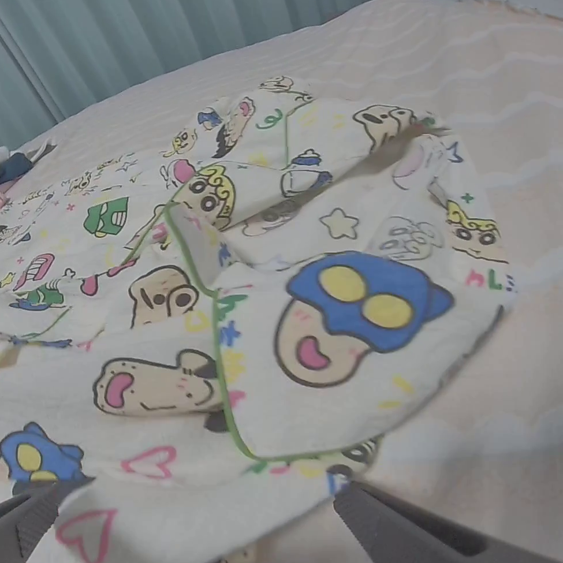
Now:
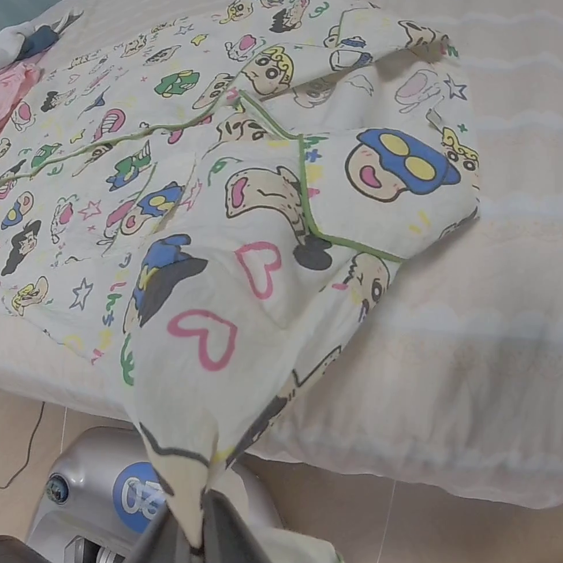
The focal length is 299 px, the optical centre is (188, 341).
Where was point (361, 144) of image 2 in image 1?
moved
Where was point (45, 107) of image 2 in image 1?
out of view
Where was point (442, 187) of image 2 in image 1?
moved
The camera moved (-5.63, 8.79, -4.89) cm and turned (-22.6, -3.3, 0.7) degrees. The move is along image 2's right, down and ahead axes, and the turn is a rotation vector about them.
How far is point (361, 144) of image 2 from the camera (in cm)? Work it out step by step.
Same point in image 1: it moved, so can't triangulate
Estimated depth ≈ 11.3 cm
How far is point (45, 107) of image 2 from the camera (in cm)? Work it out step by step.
Same point in image 1: out of view, so can't triangulate
Estimated depth ≈ 36.1 cm
